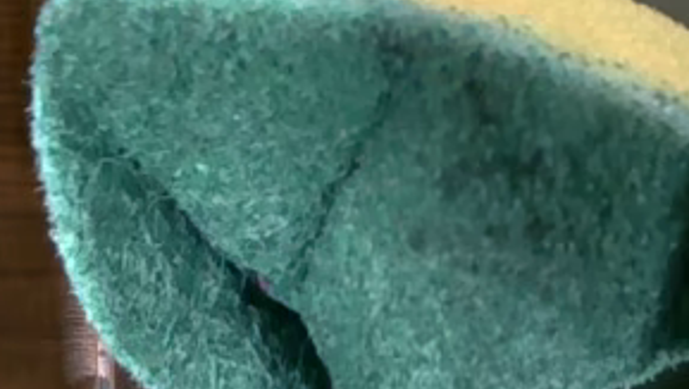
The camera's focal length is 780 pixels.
From this vantage point, how far off is the spot at pixel (375, 387)?
Options: 0.065 meters | 0.127 meters
0.065 meters
Kindly provide the distance between the spot at pixel (237, 275) and the spot at pixel (22, 173).
Options: 0.054 meters | 0.084 meters | 0.034 meters | 0.132 meters
0.132 meters
Which object has the greater depth, the spot at pixel (22, 173) or the spot at pixel (289, 211)?
Options: the spot at pixel (289, 211) | the spot at pixel (22, 173)
the spot at pixel (22, 173)
From this vantage point, how far off is the spot at pixel (79, 337)?
Options: 0.191 meters | 0.122 meters | 0.078 meters
0.191 meters
The spot at pixel (497, 163) — depth?
Options: 0.055 meters | 0.026 meters | 0.117 meters | 0.246 meters
0.055 meters
